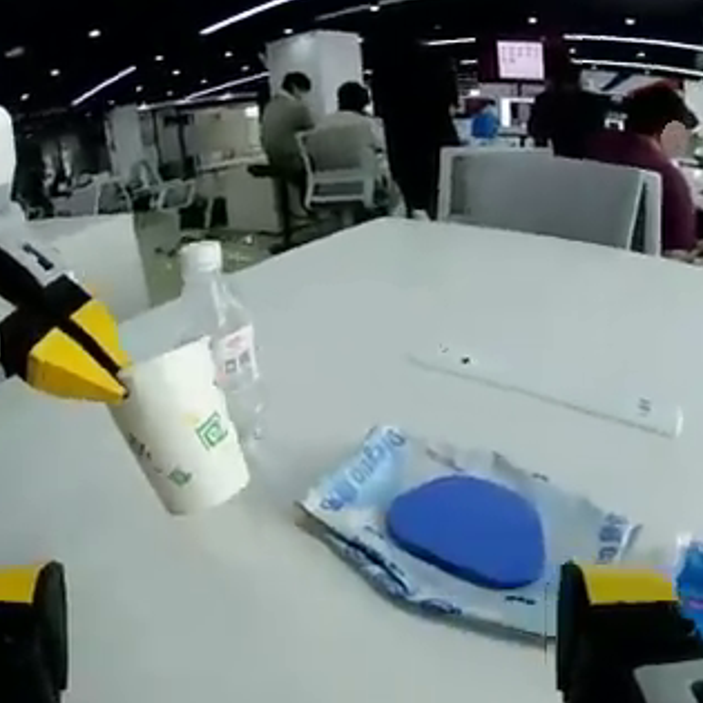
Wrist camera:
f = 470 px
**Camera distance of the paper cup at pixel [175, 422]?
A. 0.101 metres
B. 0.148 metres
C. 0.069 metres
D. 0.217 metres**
D

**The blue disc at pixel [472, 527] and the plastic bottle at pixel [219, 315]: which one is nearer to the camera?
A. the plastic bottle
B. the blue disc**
B

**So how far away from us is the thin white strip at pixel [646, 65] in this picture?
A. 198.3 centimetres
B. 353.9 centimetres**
B

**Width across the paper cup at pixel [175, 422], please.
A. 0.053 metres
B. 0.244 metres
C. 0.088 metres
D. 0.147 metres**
A

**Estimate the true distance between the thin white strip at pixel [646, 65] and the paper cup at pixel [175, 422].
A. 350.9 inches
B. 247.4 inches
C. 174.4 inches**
B

